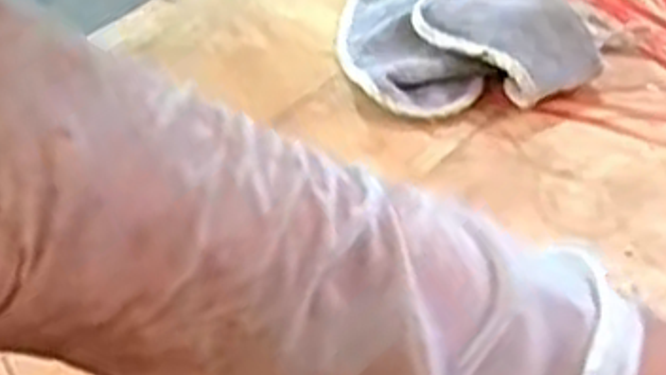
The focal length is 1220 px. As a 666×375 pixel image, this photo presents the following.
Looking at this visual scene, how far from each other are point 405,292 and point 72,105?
0.06 metres

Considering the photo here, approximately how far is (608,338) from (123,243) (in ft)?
0.27

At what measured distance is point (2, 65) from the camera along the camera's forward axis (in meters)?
0.18

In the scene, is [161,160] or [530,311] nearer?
[161,160]

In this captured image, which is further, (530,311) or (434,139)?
(434,139)

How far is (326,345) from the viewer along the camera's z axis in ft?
0.64

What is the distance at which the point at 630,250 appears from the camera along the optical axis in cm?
65.0

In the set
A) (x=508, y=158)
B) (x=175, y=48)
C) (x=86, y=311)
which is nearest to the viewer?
(x=86, y=311)

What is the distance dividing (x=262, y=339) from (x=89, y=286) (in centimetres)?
3.2

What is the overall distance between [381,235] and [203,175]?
0.03m

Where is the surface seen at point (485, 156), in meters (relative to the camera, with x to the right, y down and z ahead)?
(0.091, -0.019, 0.729)

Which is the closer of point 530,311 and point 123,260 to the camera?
point 123,260

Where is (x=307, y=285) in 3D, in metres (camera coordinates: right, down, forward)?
(-0.004, 0.015, 0.191)

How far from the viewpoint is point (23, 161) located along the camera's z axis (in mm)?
171

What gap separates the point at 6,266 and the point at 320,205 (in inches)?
1.95

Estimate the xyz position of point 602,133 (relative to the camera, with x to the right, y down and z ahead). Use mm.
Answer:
(163, -33, 731)

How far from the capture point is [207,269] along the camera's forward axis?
18.3cm

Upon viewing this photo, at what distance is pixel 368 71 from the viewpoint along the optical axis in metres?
0.78

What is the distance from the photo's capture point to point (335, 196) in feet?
0.64

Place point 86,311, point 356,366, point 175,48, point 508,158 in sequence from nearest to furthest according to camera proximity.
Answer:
point 86,311, point 356,366, point 508,158, point 175,48

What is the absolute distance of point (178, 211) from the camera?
0.588 feet

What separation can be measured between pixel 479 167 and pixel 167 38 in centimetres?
28.4

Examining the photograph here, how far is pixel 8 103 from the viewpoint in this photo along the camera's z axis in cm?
17.4
